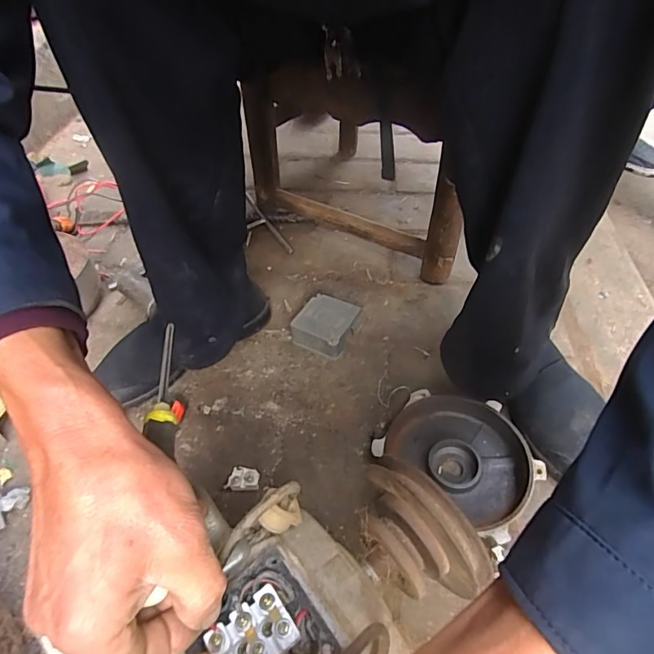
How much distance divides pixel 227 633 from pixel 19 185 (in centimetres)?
28.9

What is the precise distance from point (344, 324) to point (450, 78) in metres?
0.36

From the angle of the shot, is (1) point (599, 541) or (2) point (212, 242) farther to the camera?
(2) point (212, 242)

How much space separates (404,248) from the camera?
0.71 m

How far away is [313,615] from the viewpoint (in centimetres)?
25.7

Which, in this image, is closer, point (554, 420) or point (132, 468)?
point (132, 468)

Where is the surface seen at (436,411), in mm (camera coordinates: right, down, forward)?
(128, 98, 526)

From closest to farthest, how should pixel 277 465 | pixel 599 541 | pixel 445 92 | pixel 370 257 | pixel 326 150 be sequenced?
1. pixel 599 541
2. pixel 445 92
3. pixel 277 465
4. pixel 370 257
5. pixel 326 150

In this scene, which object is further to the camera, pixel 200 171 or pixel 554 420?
pixel 554 420

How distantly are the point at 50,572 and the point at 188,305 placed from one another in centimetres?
26.2

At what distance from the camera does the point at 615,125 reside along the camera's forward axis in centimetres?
26.1

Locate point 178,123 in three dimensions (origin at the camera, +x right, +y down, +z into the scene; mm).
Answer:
(-100, -138, 305)

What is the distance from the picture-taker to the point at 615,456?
16.0cm

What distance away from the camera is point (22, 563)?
0.46 meters

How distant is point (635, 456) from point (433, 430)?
0.37 m

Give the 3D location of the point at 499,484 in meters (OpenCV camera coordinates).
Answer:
(0.180, 0.165, 0.471)

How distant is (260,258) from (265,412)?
297mm

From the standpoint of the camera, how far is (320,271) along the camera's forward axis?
0.72 m

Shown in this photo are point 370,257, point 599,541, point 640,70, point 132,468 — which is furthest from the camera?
point 370,257

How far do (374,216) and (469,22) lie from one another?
60.3 cm

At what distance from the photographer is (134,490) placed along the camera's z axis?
205 millimetres

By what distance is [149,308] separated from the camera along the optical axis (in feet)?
2.13

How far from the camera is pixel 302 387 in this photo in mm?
574
